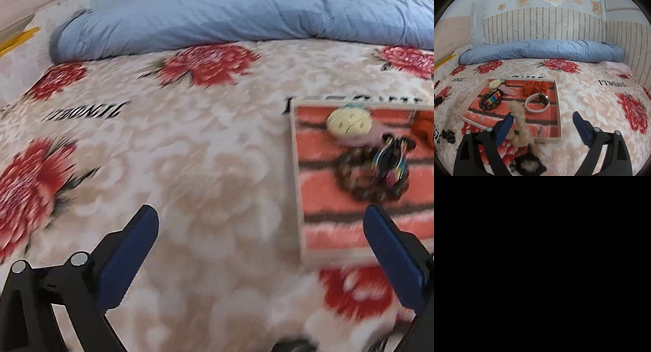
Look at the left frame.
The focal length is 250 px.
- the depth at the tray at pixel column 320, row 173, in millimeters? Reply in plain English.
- From where the picture was taken, the tray at pixel column 320, row 173 is about 275 mm away.
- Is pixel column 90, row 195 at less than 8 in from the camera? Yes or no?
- no
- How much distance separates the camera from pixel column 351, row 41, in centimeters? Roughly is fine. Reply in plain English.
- Seen from the camera, pixel column 351, row 41 lies at a depth of 57 cm.
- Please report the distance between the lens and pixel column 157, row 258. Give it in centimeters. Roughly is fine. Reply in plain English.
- The depth of pixel column 157, row 258 is 24 cm.
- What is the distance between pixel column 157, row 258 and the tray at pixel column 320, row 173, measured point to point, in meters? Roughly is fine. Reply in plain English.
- distance from pixel column 157, row 258 to the tray at pixel column 320, row 173 is roughly 0.20 m
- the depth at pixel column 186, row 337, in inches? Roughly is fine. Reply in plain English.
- Pixel column 186, row 337 sits 7 in from the camera.
